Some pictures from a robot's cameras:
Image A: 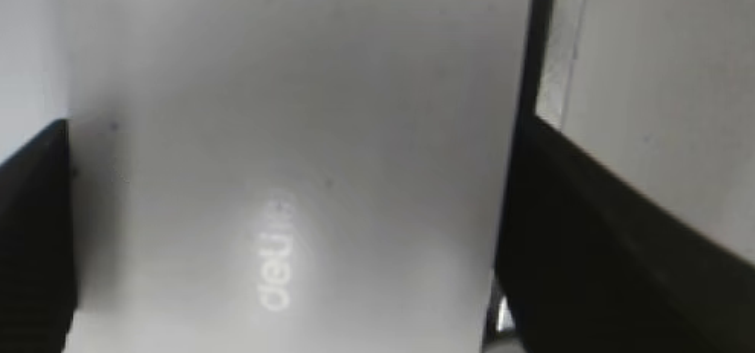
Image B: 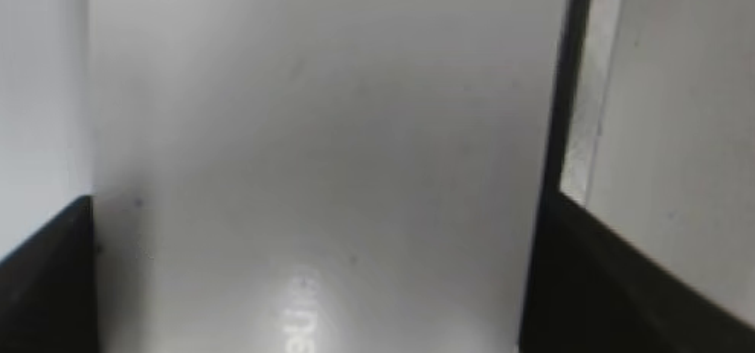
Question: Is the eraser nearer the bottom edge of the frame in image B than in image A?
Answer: Yes

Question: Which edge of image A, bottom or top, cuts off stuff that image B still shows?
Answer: Top

